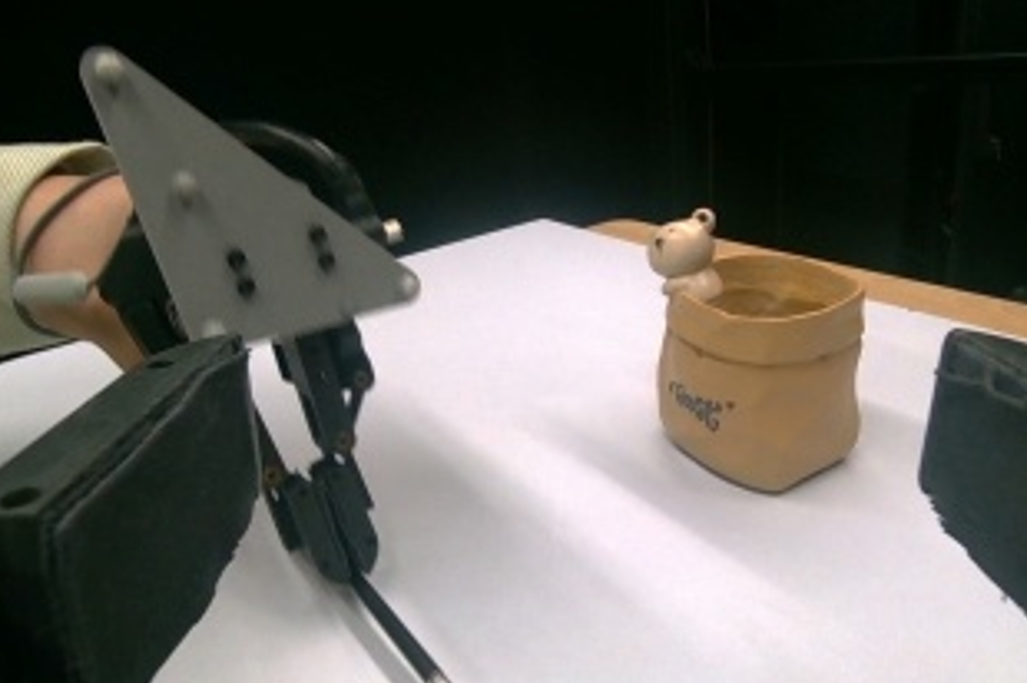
The nearer to the camera, of the pen and the bear, is the pen.
The breadth of the cup is about 7.5 centimetres.
The camera sees the cup at a depth of 26.9 centimetres.
The segment joining the bear seen at (684, 253) and the pen seen at (405, 644) has a length of 17.5 centimetres.
